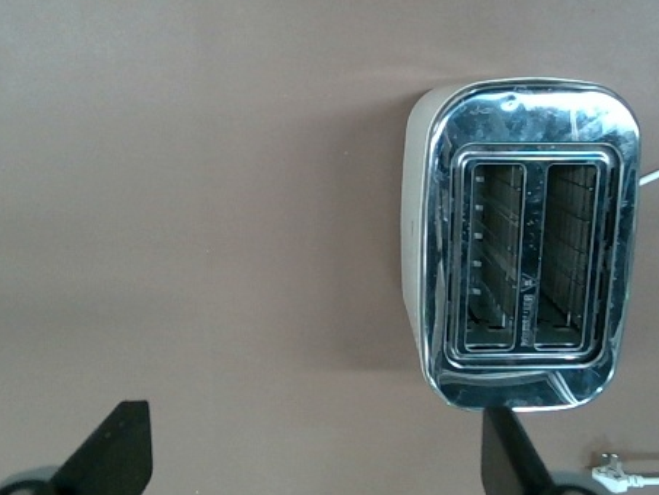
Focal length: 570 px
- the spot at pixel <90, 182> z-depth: 577 millimetres
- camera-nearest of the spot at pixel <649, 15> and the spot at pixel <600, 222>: the spot at pixel <600, 222>
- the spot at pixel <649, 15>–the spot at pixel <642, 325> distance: 323 millimetres
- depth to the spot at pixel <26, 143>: 569 millimetres
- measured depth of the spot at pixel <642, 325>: 599 millimetres
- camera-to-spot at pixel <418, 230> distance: 410 millimetres
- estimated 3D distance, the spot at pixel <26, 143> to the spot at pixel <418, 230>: 410 millimetres
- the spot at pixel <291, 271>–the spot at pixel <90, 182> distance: 222 millimetres
